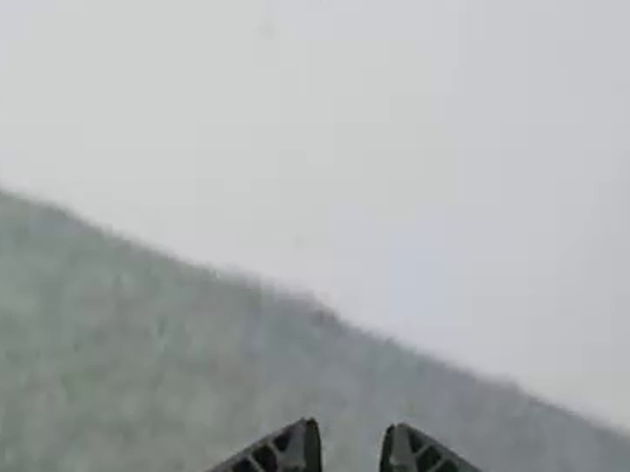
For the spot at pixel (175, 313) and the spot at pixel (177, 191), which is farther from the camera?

The spot at pixel (177, 191)

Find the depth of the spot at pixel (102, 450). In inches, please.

11.6 inches

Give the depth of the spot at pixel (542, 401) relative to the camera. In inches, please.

16.3 inches

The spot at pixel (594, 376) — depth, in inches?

16.3 inches

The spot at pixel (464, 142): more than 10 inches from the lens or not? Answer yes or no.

Yes

